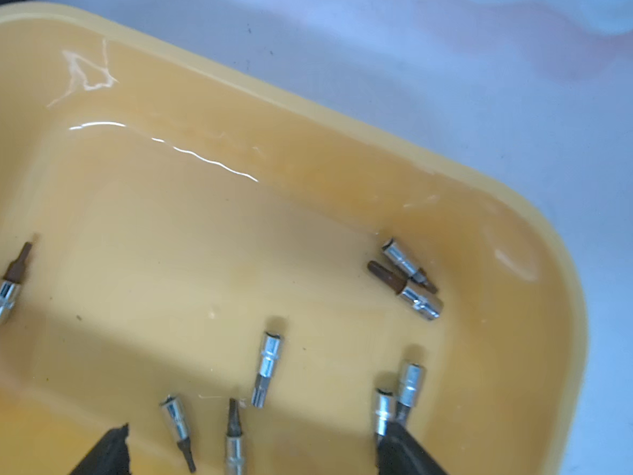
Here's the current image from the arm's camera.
Query: For this image, determine the depth of the spot at pixel (408, 255). Use inches. Roughly is fine. Use a full sentence.
Result: The camera's distance to the spot at pixel (408, 255) comes out to 7 inches.
Query: For this image, determine the depth of the spot at pixel (439, 251). Use inches. Roughly is fine. Use a full sentence.
Result: The camera's distance to the spot at pixel (439, 251) comes out to 7 inches.
Query: For this image, determine the depth of the spot at pixel (467, 265). Use inches. Roughly is fine. Use a full sentence.
Result: The camera's distance to the spot at pixel (467, 265) comes out to 7 inches.
